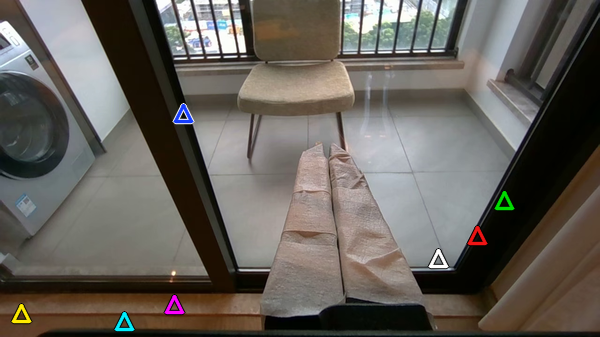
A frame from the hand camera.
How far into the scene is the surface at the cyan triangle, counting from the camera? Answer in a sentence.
The z-distance from the camera to the surface at the cyan triangle is 1153 mm.
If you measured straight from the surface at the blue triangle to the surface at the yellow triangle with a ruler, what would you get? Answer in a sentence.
Measured in 3D, the distance from the surface at the blue triangle to the surface at the yellow triangle is 1153 mm.
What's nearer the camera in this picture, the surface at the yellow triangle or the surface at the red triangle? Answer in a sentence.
Looking at the surface at the yellow triangle and the surface at the red triangle, what sits nearer the lens is the surface at the red triangle.
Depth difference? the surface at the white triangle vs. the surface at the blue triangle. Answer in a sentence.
The camera's distance to the surface at the white triangle is greater than its distance to the surface at the blue triangle by 432 mm.
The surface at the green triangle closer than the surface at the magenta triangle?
yep
